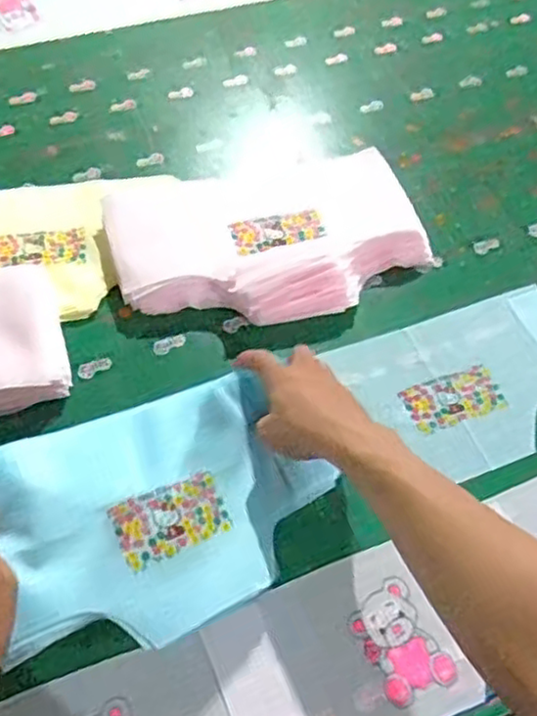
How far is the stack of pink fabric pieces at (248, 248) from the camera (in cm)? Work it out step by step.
Opposite edges: (116, 273), (421, 221)
True span ≈ 33.3 cm
Span in the image = √((421 − 116)² + (273 − 221)²) = 309 px
Focal length ≈ 680 px
Depth = focal length × true span / span in the image = 680 × 33.3 / 309 = 73.3 cm
